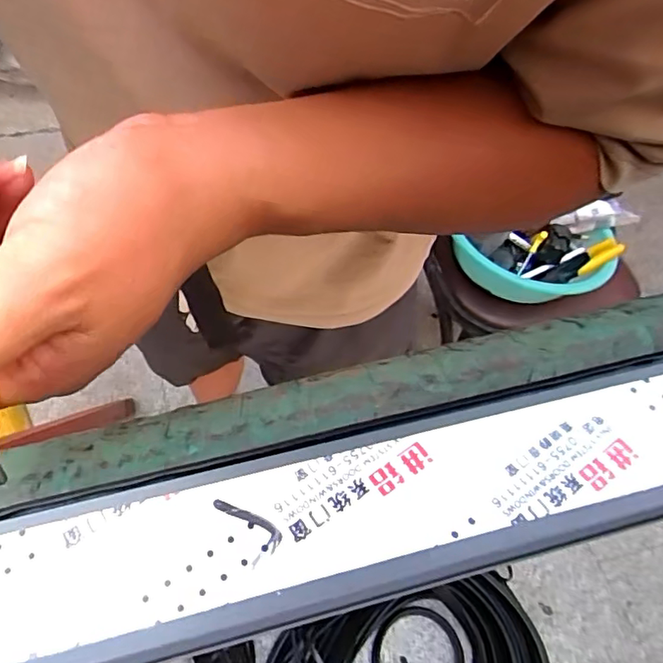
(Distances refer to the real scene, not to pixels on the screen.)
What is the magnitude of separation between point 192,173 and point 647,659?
5.092ft

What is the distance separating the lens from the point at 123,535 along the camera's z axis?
14.5cm

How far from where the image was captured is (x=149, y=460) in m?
0.232

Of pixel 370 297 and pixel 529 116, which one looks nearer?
pixel 529 116

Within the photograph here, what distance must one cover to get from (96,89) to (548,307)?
0.980 m

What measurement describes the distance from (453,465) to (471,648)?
126.4cm

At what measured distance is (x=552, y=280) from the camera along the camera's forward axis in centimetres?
111.9

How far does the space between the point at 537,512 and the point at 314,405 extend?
0.373 ft

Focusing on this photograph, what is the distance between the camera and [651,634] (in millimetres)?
1401

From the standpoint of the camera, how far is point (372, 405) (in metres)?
0.261

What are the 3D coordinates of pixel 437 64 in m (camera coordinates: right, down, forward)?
(0.045, -0.119, 0.249)

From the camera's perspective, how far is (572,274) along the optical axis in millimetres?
1107

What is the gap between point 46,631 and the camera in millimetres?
131

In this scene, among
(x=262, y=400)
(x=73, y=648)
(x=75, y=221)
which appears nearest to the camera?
(x=73, y=648)

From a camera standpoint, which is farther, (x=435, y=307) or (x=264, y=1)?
(x=435, y=307)

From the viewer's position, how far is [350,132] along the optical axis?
25.3cm

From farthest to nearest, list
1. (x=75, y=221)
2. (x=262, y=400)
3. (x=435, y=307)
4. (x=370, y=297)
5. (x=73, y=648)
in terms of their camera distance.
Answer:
(x=435, y=307) → (x=370, y=297) → (x=262, y=400) → (x=75, y=221) → (x=73, y=648)

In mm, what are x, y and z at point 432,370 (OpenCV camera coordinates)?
(46, 18, 273)

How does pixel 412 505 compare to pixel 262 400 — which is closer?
pixel 412 505

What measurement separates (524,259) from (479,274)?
0.291 feet

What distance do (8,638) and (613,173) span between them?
0.305 metres

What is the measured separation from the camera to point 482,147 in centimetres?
28.5

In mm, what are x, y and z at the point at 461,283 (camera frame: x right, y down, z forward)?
(255, -99, 1155)
